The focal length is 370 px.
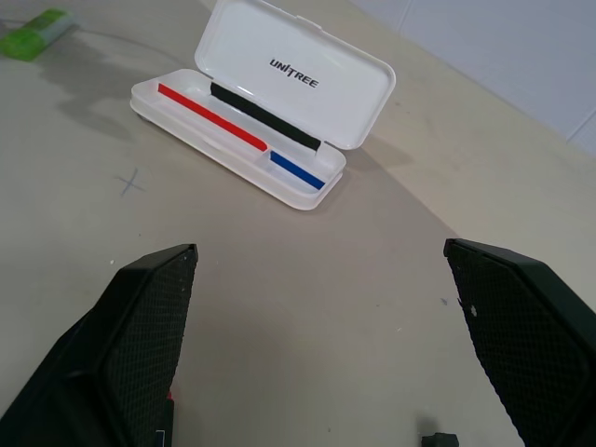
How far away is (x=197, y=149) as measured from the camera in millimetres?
296

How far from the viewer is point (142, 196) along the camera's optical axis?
255 millimetres

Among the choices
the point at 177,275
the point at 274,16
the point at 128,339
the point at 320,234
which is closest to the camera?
the point at 128,339

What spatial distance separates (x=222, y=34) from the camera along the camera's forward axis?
34.8 cm

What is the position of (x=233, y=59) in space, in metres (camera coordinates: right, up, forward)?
(-0.056, 0.154, 0.341)

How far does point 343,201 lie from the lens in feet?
0.983

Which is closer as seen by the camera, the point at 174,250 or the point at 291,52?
the point at 174,250

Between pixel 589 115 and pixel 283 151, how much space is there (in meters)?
0.541

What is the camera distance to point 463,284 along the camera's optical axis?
0.302 feet

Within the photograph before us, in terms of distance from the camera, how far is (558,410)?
0.199 feet

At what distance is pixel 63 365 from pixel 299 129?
281 mm

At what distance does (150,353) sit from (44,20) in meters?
0.453

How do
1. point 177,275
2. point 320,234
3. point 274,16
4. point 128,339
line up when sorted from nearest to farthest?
1. point 128,339
2. point 177,275
3. point 320,234
4. point 274,16

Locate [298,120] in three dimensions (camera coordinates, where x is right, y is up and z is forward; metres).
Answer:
(0.005, 0.087, 0.309)

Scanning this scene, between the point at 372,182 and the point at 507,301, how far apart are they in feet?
0.864

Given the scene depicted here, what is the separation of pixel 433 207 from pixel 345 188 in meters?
0.087

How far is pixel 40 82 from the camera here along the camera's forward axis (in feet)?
1.046

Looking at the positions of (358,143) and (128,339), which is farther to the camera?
(358,143)

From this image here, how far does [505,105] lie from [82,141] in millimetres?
585

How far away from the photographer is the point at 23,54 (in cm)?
33.7

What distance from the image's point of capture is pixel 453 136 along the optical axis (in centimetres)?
45.0

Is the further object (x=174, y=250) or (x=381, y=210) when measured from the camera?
(x=381, y=210)

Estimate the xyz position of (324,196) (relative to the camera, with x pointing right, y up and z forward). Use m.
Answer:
(0.025, 0.022, 0.289)
